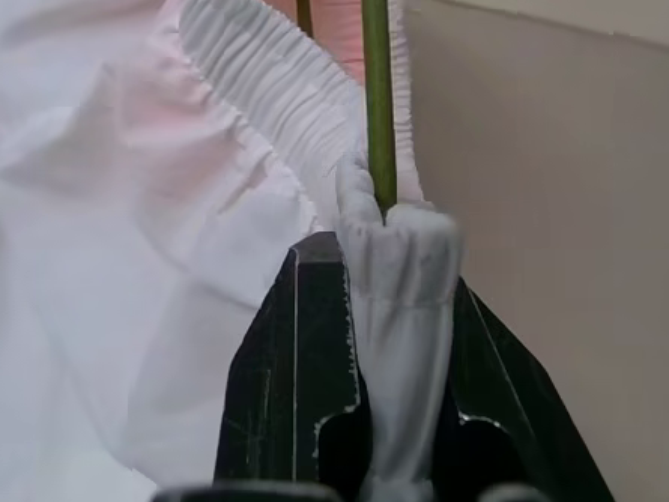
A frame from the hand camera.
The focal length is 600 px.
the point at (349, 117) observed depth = 9.5 cm
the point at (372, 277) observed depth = 6.4 cm
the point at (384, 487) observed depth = 6.3 cm
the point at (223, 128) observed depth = 11.9 cm
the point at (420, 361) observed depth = 6.2 cm
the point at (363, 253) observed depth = 6.4 cm
